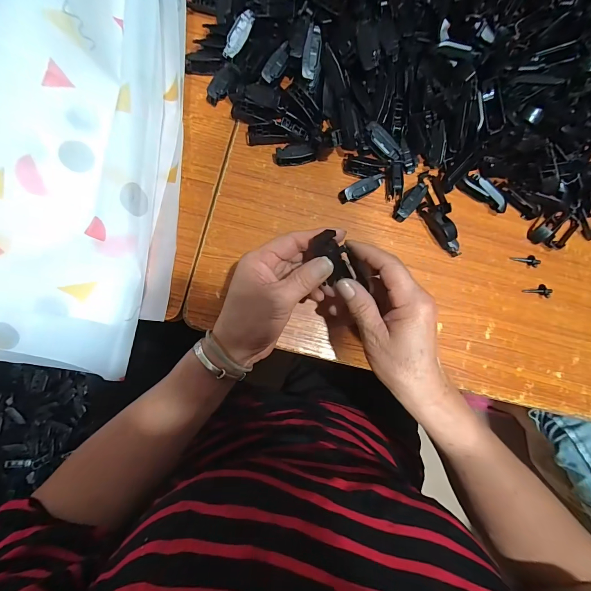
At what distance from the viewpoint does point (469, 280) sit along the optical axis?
353mm

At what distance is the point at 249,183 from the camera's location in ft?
1.14

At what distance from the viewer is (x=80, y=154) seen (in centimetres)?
31.6

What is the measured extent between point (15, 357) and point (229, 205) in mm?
273

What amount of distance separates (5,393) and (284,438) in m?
0.69

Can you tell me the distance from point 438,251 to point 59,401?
0.78 m

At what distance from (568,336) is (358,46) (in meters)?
0.39

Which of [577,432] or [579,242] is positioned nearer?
[579,242]

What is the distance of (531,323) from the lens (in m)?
0.35

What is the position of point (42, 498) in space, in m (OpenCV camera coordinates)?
(-0.196, 0.157, 0.236)

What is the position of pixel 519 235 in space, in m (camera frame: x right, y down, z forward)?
(0.267, -0.071, 0.364)

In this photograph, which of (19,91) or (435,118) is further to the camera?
(435,118)

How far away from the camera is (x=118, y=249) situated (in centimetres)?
29.6

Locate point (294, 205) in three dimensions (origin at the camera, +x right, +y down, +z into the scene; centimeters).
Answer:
(-0.1, -10.2, 34.8)

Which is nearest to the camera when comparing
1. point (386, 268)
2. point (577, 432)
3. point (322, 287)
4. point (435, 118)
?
point (386, 268)

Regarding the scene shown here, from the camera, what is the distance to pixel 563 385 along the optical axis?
341 mm

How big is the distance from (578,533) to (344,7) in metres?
0.53

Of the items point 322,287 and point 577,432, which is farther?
point 577,432

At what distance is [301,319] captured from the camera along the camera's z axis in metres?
0.33

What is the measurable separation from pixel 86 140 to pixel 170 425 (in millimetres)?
300

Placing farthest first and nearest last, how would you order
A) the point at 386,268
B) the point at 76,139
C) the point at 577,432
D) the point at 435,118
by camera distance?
the point at 577,432
the point at 435,118
the point at 76,139
the point at 386,268

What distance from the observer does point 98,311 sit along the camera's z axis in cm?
30.5

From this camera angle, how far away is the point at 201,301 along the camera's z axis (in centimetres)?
32.7
